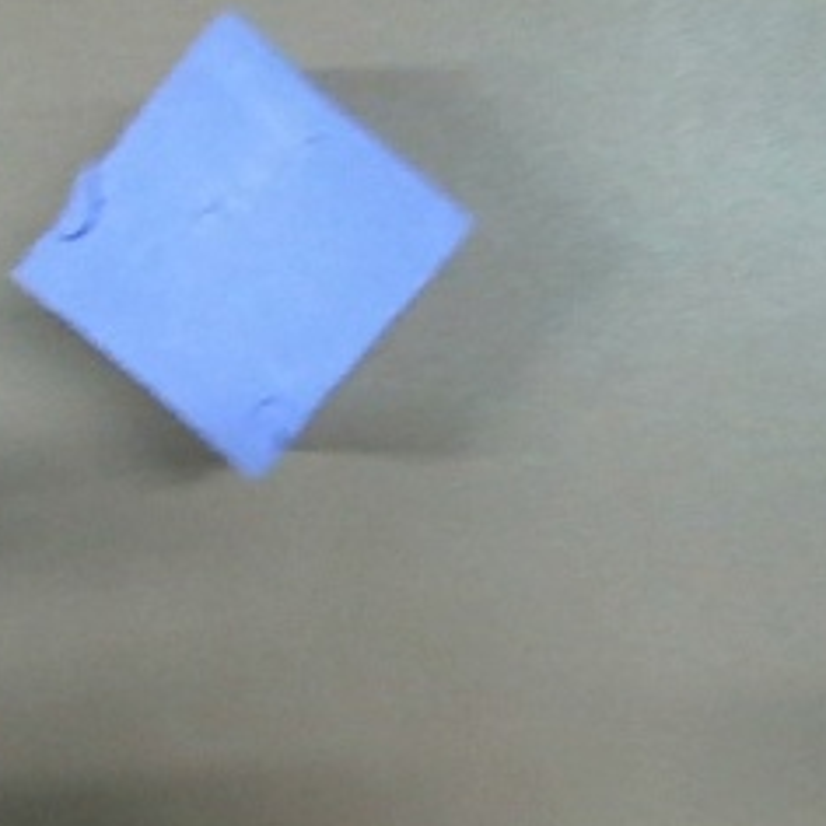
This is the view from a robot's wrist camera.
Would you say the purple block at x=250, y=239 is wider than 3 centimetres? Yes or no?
yes

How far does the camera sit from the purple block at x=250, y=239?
approx. 0.248 metres

